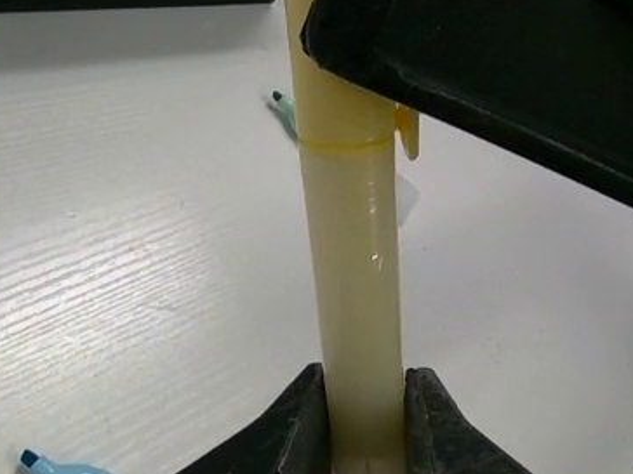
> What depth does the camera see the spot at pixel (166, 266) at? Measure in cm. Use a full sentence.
The spot at pixel (166, 266) lies at roughly 32.1 cm from the camera.
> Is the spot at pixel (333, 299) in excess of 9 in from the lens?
no
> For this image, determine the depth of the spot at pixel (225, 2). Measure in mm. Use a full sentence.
Measured from the camera, the spot at pixel (225, 2) is 420 mm away.
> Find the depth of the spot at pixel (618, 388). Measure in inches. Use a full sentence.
Looking through the camera, the spot at pixel (618, 388) is about 17.2 in away.
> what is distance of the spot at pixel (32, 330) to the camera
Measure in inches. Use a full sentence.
The spot at pixel (32, 330) is at a depth of 11.0 in.
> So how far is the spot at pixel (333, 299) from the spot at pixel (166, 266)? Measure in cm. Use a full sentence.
Going straight from the spot at pixel (333, 299) to the spot at pixel (166, 266) covers 22.3 cm.
